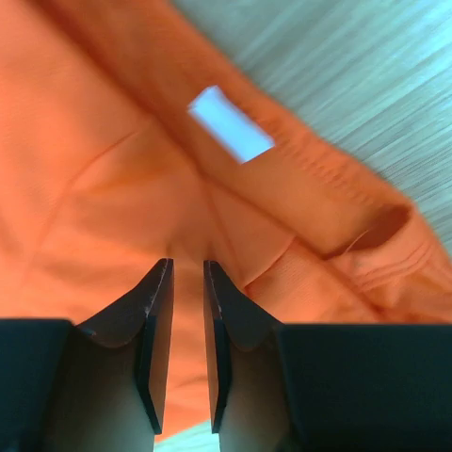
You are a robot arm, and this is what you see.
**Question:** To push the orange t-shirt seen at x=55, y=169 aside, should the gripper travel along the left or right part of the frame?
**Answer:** left

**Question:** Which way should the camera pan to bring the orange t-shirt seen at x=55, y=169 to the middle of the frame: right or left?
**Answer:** left

